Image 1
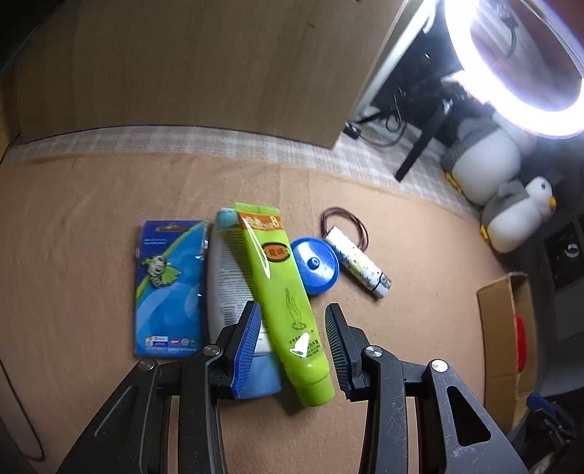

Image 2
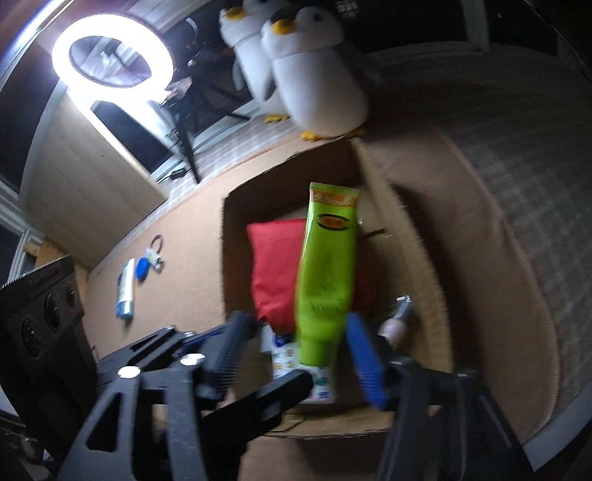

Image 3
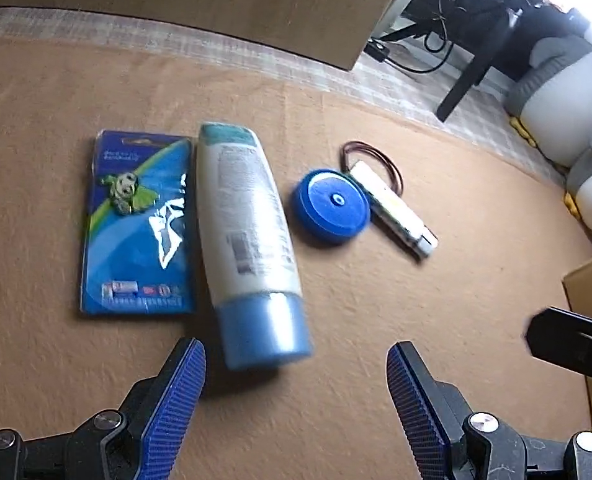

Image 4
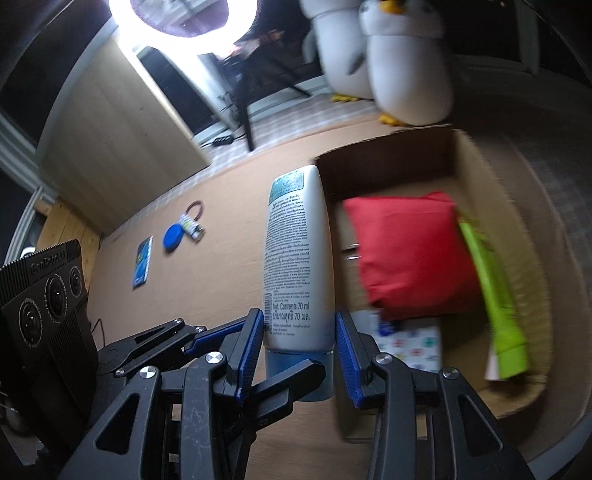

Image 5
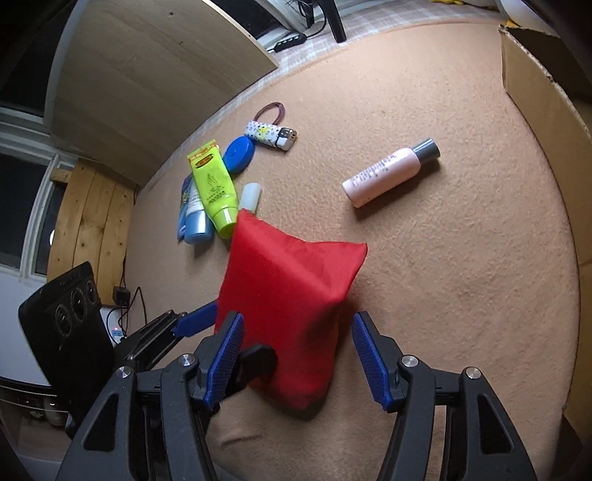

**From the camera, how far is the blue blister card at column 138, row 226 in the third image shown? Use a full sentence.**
The blue blister card at column 138, row 226 in the third image shown sits 7.2 inches from the camera.

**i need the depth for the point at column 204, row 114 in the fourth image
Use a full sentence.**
The distance from the camera to the point at column 204, row 114 in the fourth image is 18.8 inches.

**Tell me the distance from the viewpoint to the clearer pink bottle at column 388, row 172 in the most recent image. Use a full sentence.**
The depth of the clearer pink bottle at column 388, row 172 in the most recent image is 5.1 inches.

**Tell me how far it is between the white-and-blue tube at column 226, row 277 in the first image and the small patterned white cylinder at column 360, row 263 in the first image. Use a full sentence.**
As the crow flies, the white-and-blue tube at column 226, row 277 in the first image to the small patterned white cylinder at column 360, row 263 in the first image is 4.8 inches.

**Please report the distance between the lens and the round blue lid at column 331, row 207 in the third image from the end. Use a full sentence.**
From the lens, the round blue lid at column 331, row 207 in the third image from the end is about 9.1 inches away.

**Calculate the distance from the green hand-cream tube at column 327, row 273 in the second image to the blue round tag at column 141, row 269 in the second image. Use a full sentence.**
The estimated distance from the blue round tag at column 141, row 269 in the second image to the green hand-cream tube at column 327, row 273 in the second image is 16.6 inches.

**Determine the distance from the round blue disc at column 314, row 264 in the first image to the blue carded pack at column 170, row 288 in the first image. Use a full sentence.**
Between the round blue disc at column 314, row 264 in the first image and the blue carded pack at column 170, row 288 in the first image, the distance is 4.6 inches.

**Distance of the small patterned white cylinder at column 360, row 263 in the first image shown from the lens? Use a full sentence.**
The distance from the camera to the small patterned white cylinder at column 360, row 263 in the first image shown is 8.0 inches.

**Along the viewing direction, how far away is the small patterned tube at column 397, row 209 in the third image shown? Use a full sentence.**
In camera coordinates, the small patterned tube at column 397, row 209 in the third image shown has a depth of 10.2 inches.

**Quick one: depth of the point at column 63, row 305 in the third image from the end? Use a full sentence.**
By my estimate, the point at column 63, row 305 in the third image from the end is 6.1 inches from the camera.

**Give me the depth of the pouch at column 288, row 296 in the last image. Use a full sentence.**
The depth of the pouch at column 288, row 296 in the last image is 4.8 inches.

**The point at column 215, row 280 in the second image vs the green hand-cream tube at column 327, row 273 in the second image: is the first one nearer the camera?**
no

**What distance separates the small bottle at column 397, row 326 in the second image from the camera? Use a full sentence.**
Along the camera's viewing axis, the small bottle at column 397, row 326 in the second image is 6.6 inches out.

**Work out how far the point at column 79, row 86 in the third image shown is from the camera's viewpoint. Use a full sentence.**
The depth of the point at column 79, row 86 in the third image shown is 8.4 inches.

